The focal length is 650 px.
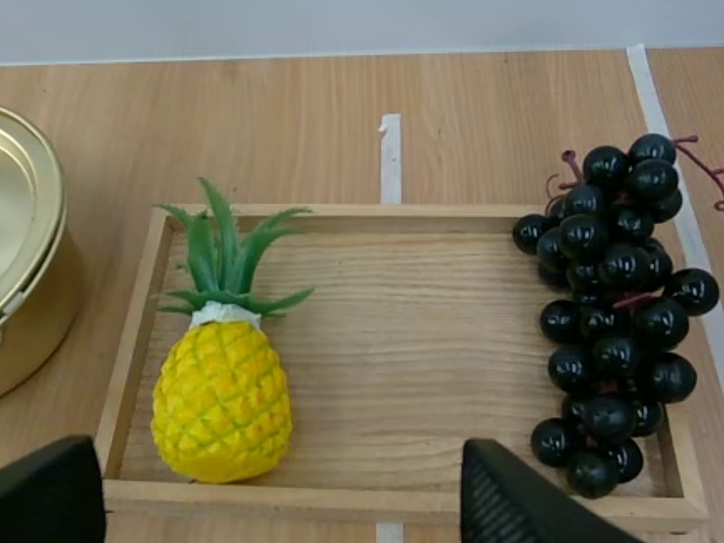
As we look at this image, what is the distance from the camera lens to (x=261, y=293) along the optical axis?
1.118 feet

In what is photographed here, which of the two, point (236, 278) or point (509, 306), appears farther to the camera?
point (509, 306)

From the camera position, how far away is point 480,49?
0.45 meters

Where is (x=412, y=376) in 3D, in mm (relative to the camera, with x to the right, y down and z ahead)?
(24, 51, 311)

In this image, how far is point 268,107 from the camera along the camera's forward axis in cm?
42.7

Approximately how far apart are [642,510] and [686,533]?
36 millimetres

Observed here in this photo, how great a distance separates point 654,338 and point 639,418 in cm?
3.5

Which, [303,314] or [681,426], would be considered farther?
[303,314]

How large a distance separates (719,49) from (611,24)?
0.08 metres

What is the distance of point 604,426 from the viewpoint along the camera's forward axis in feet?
0.84

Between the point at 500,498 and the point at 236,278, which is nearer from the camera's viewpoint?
the point at 500,498

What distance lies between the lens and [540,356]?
31.3 cm

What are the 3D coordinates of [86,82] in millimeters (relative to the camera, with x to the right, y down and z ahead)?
(-192, -131, 450)

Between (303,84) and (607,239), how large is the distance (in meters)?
0.24

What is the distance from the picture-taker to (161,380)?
0.888ft

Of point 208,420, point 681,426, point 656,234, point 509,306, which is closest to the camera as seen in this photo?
point 208,420

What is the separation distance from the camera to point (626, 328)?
0.28 m

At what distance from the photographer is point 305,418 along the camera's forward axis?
0.994ft

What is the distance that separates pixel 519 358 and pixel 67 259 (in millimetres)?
233

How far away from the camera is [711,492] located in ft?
0.93

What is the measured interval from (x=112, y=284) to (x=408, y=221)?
6.61 inches

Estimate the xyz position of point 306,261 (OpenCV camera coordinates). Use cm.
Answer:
(-3.0, -0.5, 35.0)

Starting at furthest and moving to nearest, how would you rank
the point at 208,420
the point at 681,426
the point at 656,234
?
the point at 656,234, the point at 681,426, the point at 208,420
